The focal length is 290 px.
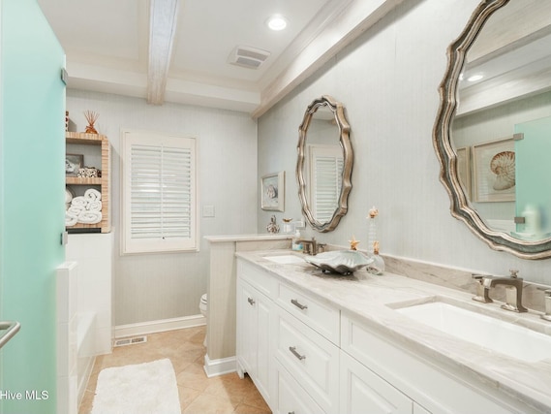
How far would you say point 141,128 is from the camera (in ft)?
10.5

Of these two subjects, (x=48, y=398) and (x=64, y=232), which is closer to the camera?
(x=48, y=398)

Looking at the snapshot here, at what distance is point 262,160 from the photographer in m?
3.56

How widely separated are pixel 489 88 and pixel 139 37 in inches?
100

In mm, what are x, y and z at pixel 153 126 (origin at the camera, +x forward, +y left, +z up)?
(3255, 1386, 911)

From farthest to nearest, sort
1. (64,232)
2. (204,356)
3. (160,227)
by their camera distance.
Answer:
1. (160,227)
2. (204,356)
3. (64,232)

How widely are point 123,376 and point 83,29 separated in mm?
2795

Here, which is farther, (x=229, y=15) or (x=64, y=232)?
(x=229, y=15)

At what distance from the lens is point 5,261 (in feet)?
2.96

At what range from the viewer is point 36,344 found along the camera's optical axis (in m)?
1.12

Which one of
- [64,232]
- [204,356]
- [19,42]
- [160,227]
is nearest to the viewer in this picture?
[19,42]

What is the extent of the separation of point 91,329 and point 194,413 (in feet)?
3.97

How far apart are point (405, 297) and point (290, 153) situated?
194cm

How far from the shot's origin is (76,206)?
262 cm

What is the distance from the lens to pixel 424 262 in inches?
58.4

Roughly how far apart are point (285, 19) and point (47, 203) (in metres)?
2.00

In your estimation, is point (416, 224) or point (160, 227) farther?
point (160, 227)

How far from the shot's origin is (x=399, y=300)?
1158 millimetres

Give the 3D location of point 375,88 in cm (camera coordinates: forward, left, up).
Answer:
(183, -63, 74)

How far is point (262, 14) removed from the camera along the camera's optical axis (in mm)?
2137

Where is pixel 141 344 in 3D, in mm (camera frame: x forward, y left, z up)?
(2885, 1346, -1383)

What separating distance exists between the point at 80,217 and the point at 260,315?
195 centimetres

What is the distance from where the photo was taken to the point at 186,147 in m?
3.40
